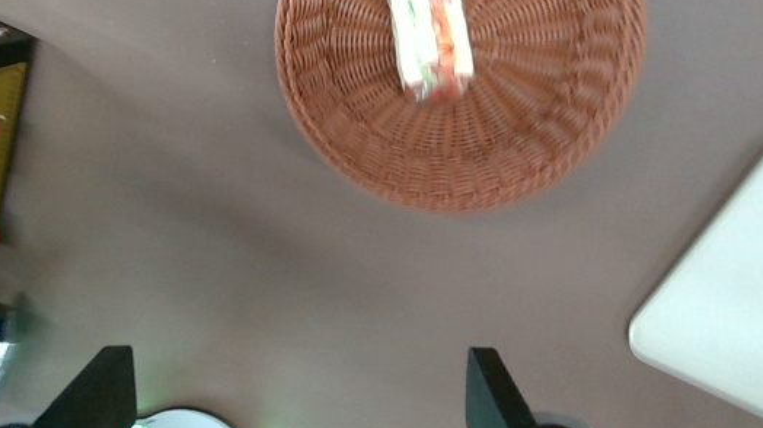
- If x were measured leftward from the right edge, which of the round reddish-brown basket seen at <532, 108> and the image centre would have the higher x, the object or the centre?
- the centre
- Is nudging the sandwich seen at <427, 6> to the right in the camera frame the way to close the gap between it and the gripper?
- no
